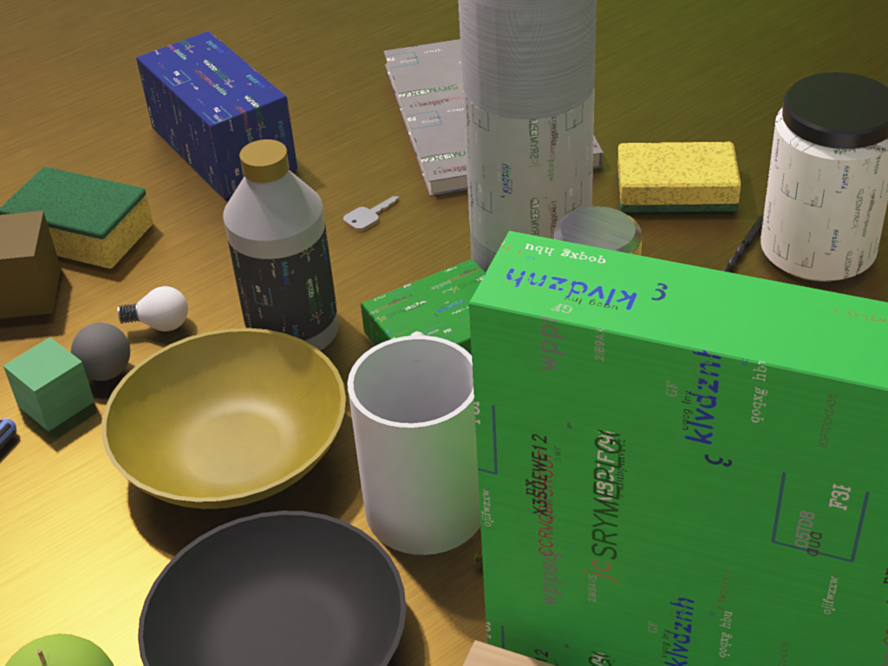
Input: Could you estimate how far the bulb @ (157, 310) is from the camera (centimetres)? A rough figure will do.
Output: 96
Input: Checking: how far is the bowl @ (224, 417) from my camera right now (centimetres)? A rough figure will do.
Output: 91
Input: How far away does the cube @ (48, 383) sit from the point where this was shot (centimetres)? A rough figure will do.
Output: 90
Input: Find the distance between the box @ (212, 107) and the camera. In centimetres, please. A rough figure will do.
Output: 107
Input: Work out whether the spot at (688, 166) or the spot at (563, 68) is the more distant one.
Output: spot at (688, 166)
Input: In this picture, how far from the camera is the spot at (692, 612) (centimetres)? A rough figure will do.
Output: 67
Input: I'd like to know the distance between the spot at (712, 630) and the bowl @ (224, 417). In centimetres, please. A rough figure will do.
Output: 38
